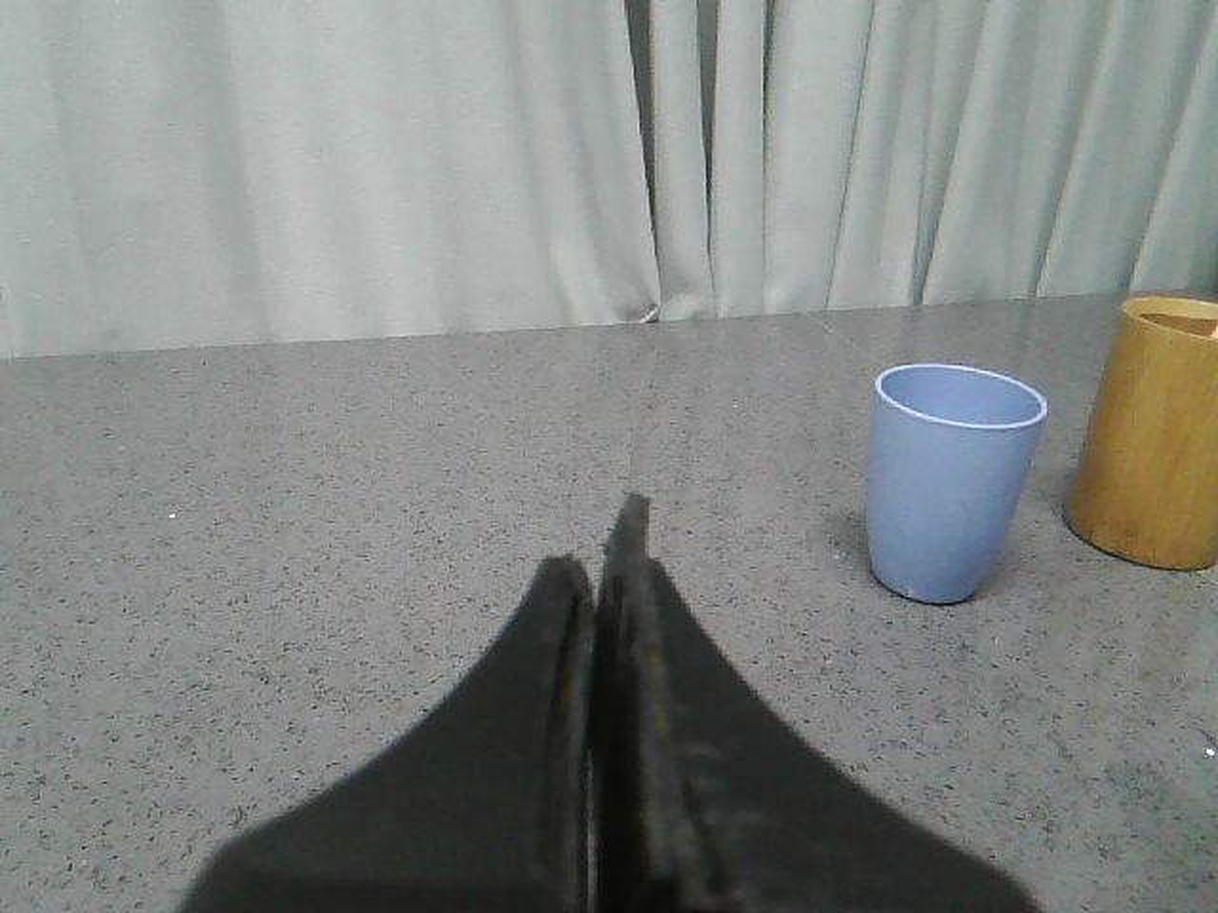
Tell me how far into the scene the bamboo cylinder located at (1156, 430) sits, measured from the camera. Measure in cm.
48.3 cm from the camera.
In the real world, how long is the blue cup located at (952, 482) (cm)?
About 12.1 cm.
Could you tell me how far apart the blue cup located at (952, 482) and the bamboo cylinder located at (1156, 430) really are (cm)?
I get 13.4 cm.
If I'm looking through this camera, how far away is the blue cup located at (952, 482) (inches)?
The blue cup located at (952, 482) sits about 17.0 in away.
